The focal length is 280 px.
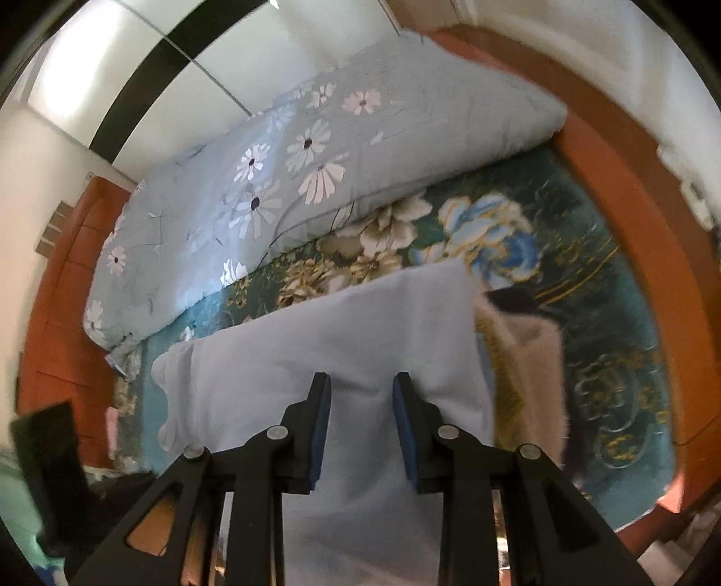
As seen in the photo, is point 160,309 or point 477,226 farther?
point 160,309

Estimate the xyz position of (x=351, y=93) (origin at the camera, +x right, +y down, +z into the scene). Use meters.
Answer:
(-0.022, -0.692, 0.692)

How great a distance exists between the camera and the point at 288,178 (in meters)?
0.611

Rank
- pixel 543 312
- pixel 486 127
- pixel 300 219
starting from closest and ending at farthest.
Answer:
pixel 543 312 < pixel 486 127 < pixel 300 219

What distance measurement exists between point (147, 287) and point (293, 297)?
0.865 m

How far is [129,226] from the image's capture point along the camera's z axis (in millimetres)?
1024

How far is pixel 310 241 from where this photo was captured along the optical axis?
0.536 m

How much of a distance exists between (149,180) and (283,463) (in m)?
1.815

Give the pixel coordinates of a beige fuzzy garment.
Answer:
(532,360)

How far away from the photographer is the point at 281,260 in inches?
22.19

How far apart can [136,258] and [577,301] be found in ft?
4.992

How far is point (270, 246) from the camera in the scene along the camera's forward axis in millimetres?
545

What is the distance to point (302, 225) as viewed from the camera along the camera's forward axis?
1.681 feet

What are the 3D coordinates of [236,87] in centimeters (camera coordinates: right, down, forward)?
(-71.6, -130.6, 112.1)

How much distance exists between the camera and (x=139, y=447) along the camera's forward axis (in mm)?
711

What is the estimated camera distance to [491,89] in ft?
1.299

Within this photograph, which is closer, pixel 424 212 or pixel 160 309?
pixel 424 212

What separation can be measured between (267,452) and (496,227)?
0.403 m
